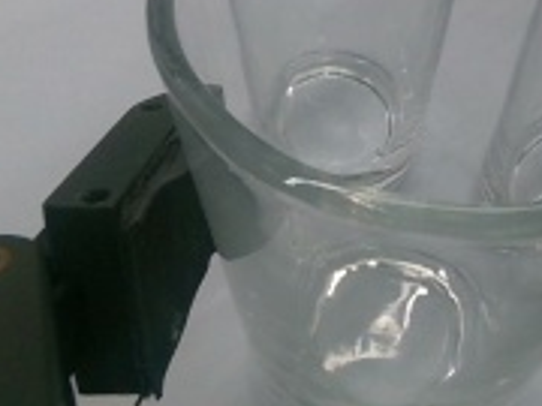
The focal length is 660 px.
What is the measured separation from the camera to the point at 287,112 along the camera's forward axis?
0.409 ft

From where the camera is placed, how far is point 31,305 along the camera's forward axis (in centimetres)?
7.1

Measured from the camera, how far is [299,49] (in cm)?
11.3

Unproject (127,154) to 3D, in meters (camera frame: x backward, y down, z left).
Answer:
(-0.087, -0.006, 0.018)

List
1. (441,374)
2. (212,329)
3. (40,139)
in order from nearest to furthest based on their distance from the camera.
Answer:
(441,374)
(212,329)
(40,139)

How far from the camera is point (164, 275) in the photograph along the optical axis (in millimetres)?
87

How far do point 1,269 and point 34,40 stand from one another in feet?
0.574

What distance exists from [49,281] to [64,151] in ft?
0.432

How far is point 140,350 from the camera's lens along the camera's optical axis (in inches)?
3.26

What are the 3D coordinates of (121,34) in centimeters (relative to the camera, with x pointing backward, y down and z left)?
(-23.2, -5.9, 5.1)

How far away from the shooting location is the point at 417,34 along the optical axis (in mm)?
121

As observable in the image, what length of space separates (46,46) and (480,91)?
15.6 centimetres

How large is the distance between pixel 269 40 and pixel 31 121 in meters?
0.127

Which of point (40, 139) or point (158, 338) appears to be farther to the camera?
point (40, 139)

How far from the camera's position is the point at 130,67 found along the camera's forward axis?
0.222 m

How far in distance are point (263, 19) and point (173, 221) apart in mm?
35

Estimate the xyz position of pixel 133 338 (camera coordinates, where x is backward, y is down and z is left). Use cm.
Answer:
(-8.2, 1.6, 1.6)

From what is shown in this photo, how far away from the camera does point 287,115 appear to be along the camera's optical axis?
0.126 m

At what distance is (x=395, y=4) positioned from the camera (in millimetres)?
114

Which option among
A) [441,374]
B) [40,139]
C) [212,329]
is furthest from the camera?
[40,139]

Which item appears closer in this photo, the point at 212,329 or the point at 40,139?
the point at 212,329

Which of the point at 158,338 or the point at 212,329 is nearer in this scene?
the point at 158,338

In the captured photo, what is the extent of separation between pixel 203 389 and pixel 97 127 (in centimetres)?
9.0
